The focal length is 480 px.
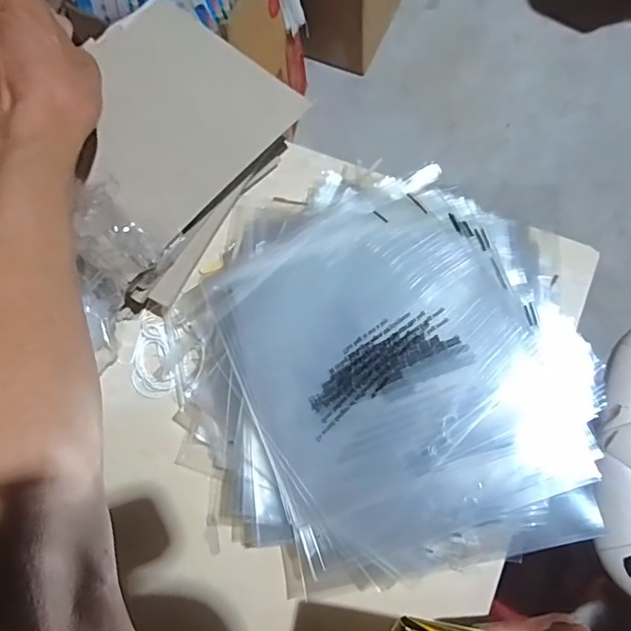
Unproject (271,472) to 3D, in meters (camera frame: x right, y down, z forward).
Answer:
(-0.029, 0.108, 0.324)

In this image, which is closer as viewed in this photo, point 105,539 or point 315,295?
point 105,539

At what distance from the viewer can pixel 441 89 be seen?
1.317 metres

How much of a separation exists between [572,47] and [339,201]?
1381mm

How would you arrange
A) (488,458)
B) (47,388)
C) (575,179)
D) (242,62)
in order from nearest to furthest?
(47,388)
(488,458)
(242,62)
(575,179)

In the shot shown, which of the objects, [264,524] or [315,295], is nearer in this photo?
[264,524]

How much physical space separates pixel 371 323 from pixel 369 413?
67 millimetres

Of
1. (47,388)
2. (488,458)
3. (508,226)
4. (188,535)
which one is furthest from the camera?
(508,226)

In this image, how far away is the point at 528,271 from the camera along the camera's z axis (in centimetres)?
35.7

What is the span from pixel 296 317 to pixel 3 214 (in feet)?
0.593

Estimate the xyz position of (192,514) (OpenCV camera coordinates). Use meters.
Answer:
(-0.088, 0.146, 0.347)

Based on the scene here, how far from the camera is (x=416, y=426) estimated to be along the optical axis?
32.5 centimetres

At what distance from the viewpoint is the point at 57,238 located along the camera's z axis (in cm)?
27.5

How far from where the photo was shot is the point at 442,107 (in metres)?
1.317

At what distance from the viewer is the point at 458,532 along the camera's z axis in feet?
0.994

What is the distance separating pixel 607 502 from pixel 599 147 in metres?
1.083

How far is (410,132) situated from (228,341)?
45.54 inches

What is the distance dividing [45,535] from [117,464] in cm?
16.5

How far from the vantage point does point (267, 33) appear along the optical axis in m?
1.043

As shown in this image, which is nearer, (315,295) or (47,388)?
(47,388)

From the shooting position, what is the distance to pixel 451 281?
14.09 inches

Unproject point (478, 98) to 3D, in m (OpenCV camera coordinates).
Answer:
(0.439, -0.565, 1.314)

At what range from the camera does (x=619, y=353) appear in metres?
0.697
